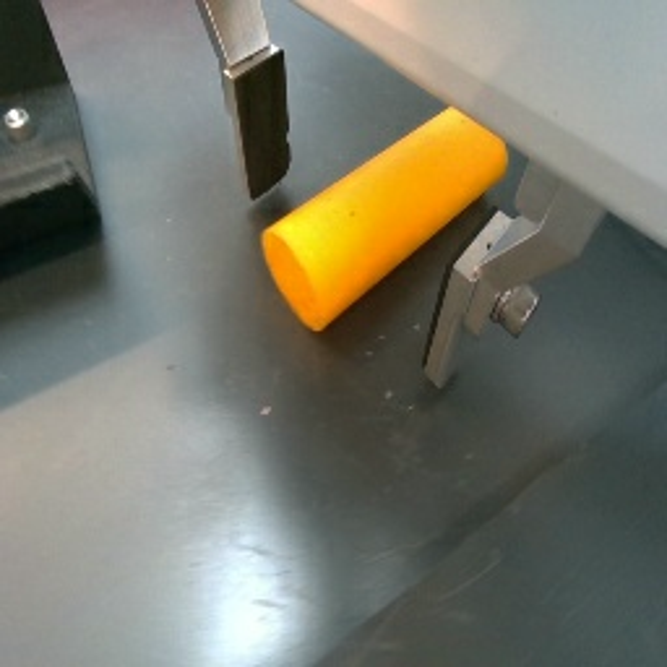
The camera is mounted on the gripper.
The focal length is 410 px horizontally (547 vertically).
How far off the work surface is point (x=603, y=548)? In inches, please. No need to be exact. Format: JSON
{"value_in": 1}
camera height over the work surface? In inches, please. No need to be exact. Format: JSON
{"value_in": 5}
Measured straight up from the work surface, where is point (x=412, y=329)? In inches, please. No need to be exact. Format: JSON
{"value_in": 0}
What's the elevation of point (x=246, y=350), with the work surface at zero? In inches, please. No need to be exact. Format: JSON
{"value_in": 0}
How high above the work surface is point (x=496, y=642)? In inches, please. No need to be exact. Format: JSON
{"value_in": 1}
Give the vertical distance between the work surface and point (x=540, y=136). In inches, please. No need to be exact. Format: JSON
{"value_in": 3}
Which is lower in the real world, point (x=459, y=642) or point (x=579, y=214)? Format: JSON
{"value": "point (x=459, y=642)"}
